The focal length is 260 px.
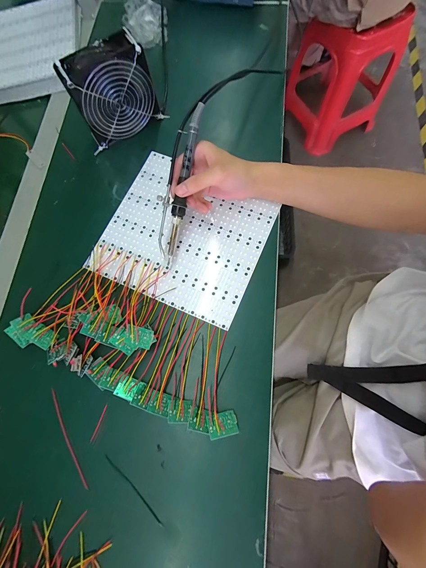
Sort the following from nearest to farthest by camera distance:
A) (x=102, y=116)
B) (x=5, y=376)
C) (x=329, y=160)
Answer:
(x=5, y=376)
(x=102, y=116)
(x=329, y=160)

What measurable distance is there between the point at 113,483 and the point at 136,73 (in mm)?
555

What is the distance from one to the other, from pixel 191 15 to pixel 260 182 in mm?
450

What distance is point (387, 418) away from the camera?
0.386 m

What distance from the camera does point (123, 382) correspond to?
33.8 cm

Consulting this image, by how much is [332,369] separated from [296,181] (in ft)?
1.000

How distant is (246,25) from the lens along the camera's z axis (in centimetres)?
52.6

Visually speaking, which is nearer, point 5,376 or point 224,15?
point 5,376

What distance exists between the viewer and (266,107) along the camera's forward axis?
17.89 inches

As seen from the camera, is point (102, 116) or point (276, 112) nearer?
point (102, 116)

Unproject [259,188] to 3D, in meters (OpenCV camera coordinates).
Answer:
(0.066, -0.136, 0.374)

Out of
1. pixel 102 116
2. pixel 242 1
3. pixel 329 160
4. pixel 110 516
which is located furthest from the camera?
pixel 329 160

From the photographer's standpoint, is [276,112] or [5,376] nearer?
[5,376]

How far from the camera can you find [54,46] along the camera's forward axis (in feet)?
1.651

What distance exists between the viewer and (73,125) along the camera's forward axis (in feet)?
1.548

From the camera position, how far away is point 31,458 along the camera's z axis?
325mm

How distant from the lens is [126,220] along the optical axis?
16.32 inches

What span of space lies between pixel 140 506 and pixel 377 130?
1.757m

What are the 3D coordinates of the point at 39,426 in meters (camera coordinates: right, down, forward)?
(-0.224, 0.185, 0.338)

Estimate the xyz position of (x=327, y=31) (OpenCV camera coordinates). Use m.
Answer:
(0.413, -0.911, 0.940)

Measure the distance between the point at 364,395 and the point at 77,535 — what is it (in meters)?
0.426

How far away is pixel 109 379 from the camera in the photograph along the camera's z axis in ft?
1.102

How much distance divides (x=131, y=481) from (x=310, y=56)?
5.537 ft
